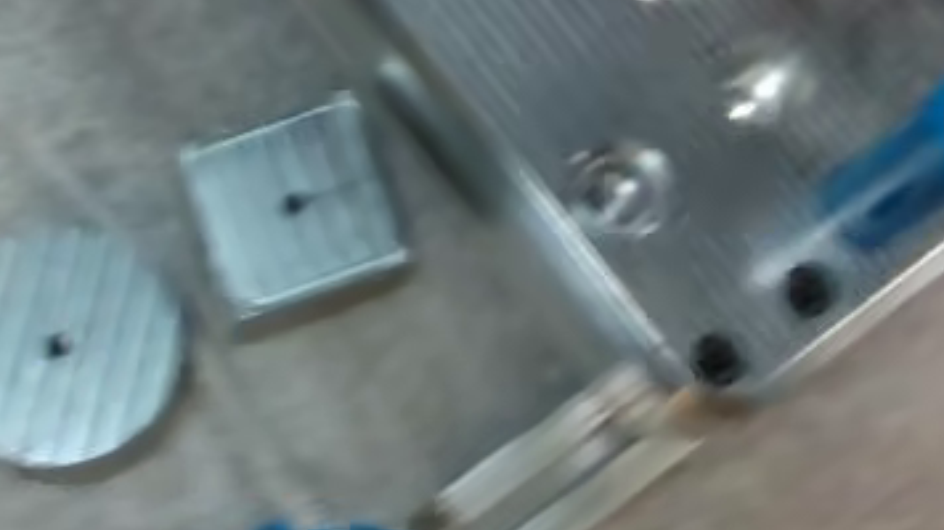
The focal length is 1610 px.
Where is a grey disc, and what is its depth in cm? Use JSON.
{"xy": [62, 340], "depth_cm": 32.7}
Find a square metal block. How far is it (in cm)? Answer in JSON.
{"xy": [293, 202], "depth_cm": 33.3}
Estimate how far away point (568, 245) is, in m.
0.306
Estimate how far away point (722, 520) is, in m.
0.355
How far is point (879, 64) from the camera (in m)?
0.313
